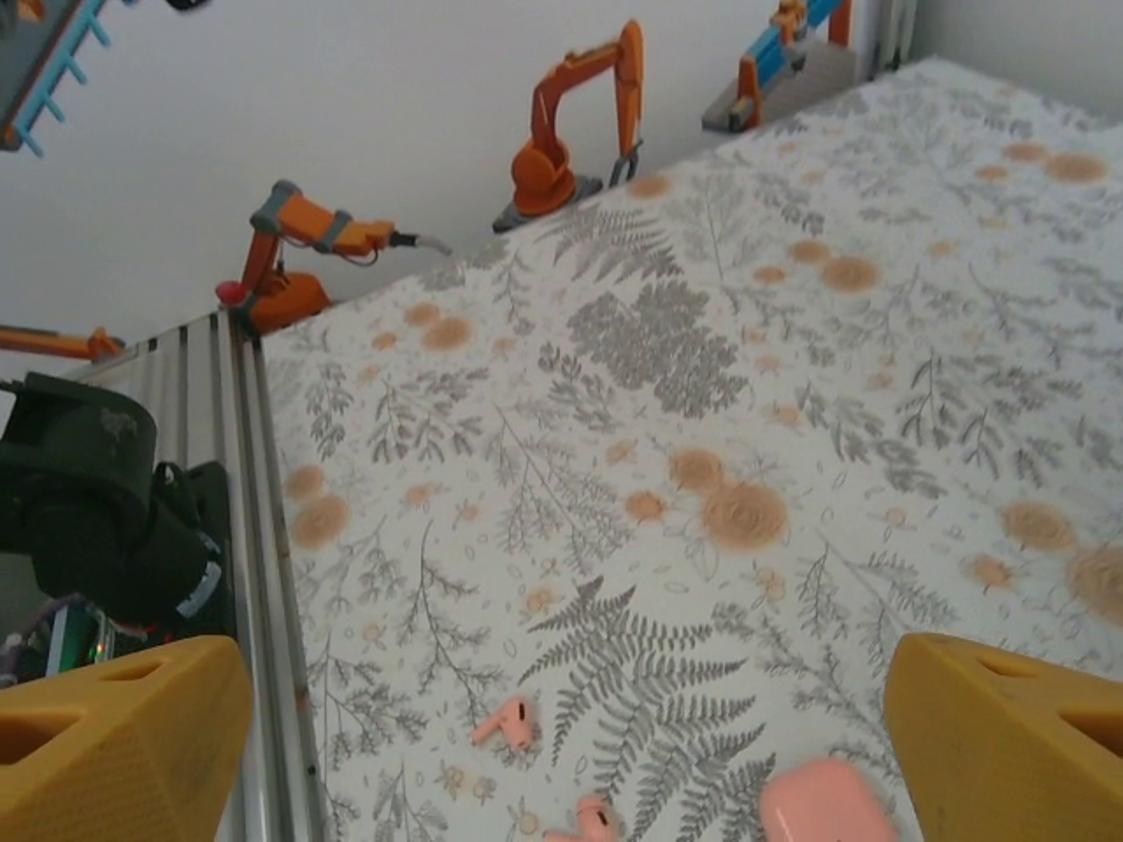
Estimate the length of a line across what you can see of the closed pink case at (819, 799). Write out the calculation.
True size ≈ 4.5 cm
Edges: (760, 799), (878, 799)
Size in the image = 878 − 760 = 118 px
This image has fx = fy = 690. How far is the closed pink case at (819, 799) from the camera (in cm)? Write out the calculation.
Depth = focal length × true size ÷ size in the image = 690 × 4.5 ÷ 118 = 26.3 cm
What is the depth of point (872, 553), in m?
0.353
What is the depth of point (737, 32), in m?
0.680
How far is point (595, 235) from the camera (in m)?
0.602
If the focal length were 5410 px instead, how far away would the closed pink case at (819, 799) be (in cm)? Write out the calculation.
Depth = focal length × true size ÷ size in the image = 5410 × 4.5 ÷ 118 = 206.3 cm
